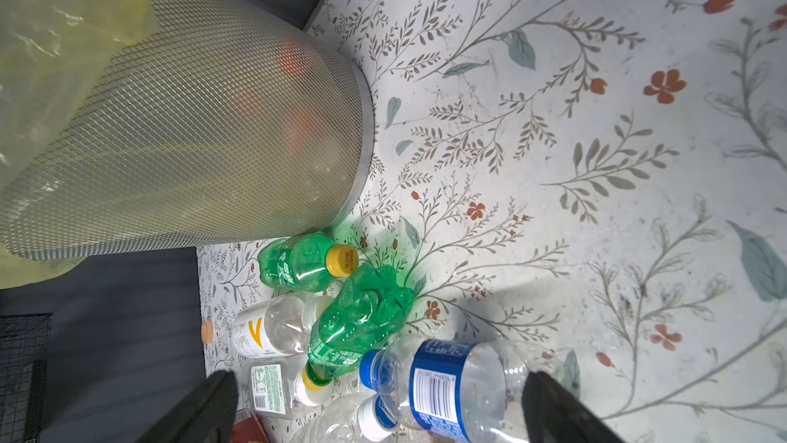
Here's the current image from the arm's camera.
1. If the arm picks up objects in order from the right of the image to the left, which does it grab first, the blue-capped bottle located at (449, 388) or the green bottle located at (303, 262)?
The blue-capped bottle.
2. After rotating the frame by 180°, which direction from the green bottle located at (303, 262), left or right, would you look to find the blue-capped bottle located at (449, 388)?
Left.
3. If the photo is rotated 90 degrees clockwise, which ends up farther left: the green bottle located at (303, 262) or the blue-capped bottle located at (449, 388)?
The blue-capped bottle.
